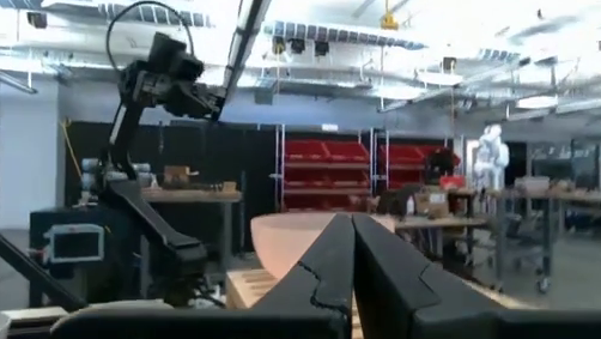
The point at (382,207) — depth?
I'd say 141.1 inches.
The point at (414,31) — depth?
I'd say 167.9 inches.
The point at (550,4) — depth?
I'd say 149.5 inches.
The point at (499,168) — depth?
I'd say 130.2 inches.
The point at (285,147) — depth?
I'd say 168.1 inches.
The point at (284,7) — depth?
I'd say 157.9 inches.
